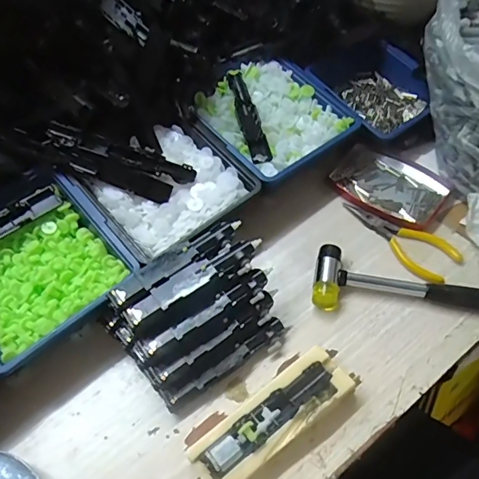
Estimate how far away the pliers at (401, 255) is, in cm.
47.3
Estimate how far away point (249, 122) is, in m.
0.506
